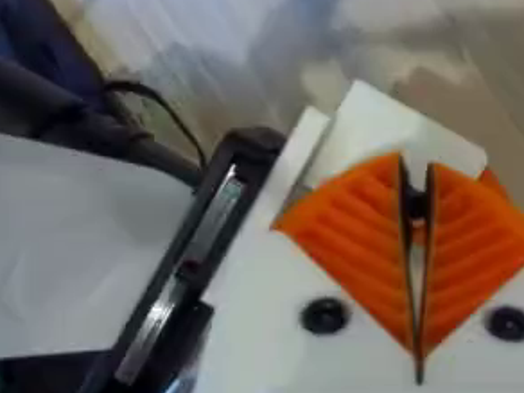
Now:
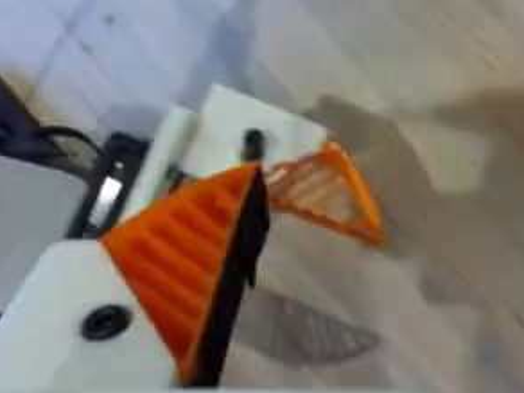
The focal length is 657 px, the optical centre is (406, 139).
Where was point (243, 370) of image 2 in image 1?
hidden
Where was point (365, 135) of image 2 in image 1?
[458, 117]
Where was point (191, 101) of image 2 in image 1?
[262, 51]
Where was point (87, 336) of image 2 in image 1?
on the gripper
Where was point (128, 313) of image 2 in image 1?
on the gripper
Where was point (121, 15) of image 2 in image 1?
out of view
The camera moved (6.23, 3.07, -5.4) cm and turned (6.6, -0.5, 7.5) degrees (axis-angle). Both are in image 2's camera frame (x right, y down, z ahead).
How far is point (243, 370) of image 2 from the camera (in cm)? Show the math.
In image 1: hidden, so can't triangulate
Depth by eye ≈ 46.2 cm
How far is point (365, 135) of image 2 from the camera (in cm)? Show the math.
In image 1: (458, 117)
Lens distortion: small
Without the rotation = (458, 117) rotated by (-6.6, 0.5, -7.5) degrees = (466, 186)
Disparity in x = 466 - 365 = 101 px
Pixels from centre = 466 - 406 = 60 px
Depth = (focal length × move right - pixels from centre × move ahead) / disparity = (657 × 6.23 - 60 × (-5.4)) / 101 = (4093.11 - (-324)) / 101 = 4417.11 / 101 = 43.7 cm
